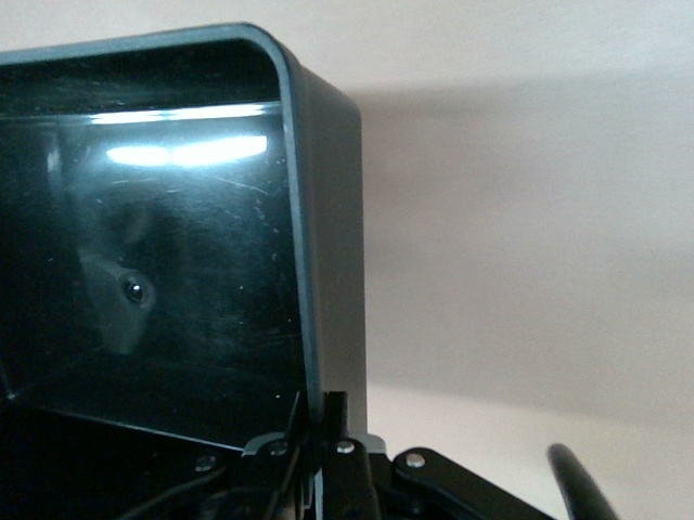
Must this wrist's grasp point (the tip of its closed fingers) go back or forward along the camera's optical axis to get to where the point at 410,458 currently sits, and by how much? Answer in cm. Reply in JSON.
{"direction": "back", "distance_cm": 5.4}

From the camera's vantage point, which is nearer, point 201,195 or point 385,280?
point 201,195

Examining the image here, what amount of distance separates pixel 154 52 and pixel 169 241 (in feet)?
0.576

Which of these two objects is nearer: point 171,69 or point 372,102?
point 171,69

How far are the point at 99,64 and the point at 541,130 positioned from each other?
26.0cm

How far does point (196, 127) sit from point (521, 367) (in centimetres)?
31.3

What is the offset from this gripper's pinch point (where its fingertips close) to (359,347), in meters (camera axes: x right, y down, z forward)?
(0.016, -0.018, 0.043)

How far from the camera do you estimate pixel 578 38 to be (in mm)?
259

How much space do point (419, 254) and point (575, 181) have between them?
0.412ft

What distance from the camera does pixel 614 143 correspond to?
0.274 metres

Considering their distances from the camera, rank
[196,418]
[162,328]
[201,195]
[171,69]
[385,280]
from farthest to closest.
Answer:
[385,280] → [162,328] → [196,418] → [201,195] → [171,69]

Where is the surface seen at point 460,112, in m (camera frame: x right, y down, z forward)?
(0.078, -0.106, 0.297)

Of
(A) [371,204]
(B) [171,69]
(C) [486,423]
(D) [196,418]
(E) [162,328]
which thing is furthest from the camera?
(C) [486,423]

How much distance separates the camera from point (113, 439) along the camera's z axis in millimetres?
281

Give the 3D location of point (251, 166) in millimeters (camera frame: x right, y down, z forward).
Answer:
(-57, -55, 244)

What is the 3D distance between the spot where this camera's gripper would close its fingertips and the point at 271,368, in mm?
127

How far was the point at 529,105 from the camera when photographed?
0.924 ft

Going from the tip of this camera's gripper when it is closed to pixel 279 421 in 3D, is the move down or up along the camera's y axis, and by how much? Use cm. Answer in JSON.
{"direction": "down", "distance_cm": 4.2}

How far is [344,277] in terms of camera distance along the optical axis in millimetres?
170

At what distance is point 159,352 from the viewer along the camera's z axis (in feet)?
1.031

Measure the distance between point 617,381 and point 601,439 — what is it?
62 millimetres

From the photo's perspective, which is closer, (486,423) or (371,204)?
(371,204)

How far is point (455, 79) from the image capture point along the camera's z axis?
0.951ft

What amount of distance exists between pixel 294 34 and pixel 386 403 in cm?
34.0

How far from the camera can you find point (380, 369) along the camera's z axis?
0.405 meters

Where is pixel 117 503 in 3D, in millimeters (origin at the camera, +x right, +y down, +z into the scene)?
(-53, 55, 95)

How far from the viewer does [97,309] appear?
1.046ft
